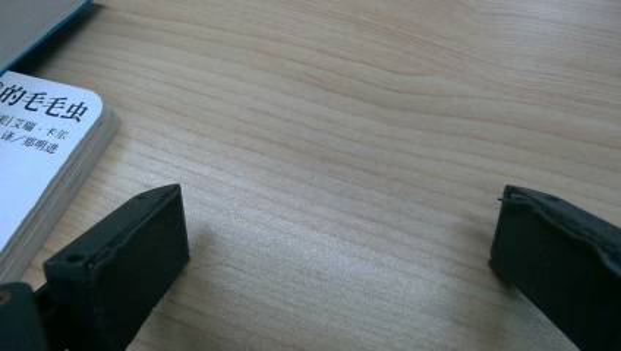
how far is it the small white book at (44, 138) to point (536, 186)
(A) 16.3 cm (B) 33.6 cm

(A)

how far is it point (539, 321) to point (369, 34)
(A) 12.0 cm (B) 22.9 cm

(A)

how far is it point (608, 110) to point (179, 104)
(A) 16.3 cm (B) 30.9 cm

(A)

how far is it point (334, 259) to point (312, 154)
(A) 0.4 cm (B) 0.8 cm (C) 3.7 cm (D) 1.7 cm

(C)

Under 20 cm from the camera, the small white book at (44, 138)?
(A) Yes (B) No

(A)

